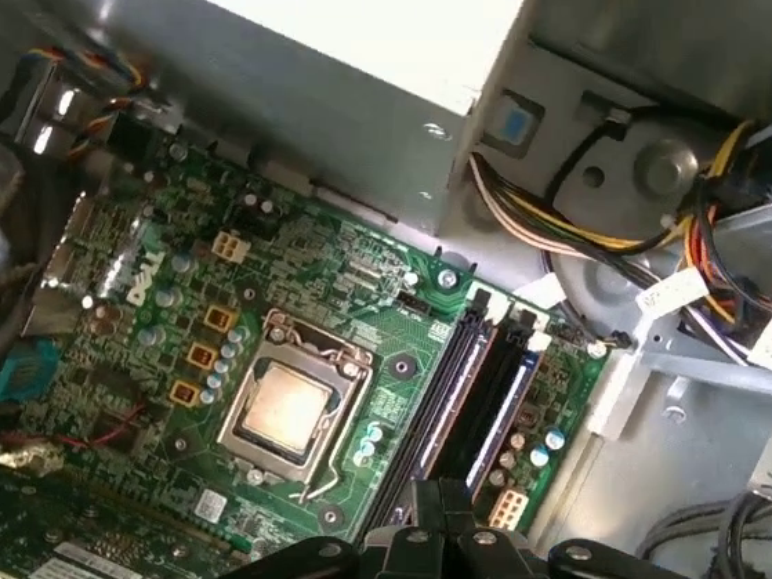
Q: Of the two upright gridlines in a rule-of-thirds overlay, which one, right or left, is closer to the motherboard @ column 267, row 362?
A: Left
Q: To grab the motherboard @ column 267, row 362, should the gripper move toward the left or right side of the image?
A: Left
